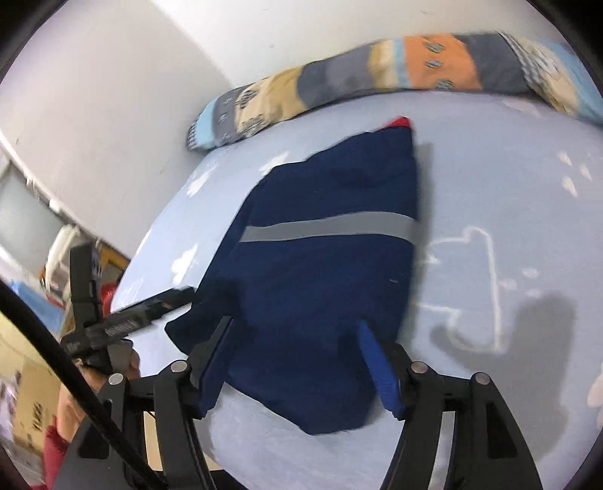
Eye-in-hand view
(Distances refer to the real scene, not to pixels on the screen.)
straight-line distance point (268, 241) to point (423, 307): 17.6 cm
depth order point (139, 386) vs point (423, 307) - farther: point (423, 307)
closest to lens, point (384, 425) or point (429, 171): point (384, 425)
